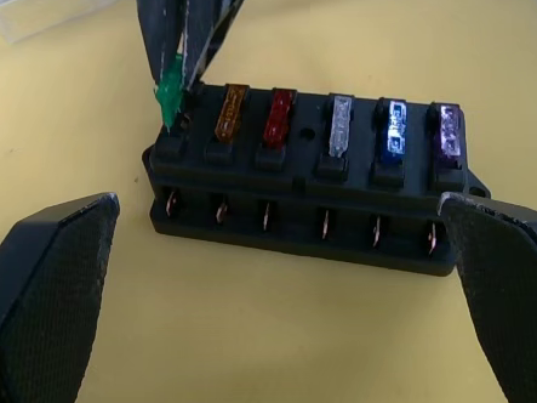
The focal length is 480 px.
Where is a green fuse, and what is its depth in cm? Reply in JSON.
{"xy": [169, 92], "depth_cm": 13.8}
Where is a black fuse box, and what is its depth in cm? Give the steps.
Pixel: (293, 198)
Edges: (304, 254), (328, 97)
Apparent size = √((328 − 304)² + (254 − 97)²) = 159 px
Real size ≈ 4.9 cm
Distance = focal length × real size ÷ apparent size = 480 × 4.9 ÷ 159 = 14.8 cm
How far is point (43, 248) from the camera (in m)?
0.07
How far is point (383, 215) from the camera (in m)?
0.14
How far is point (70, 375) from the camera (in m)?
0.07
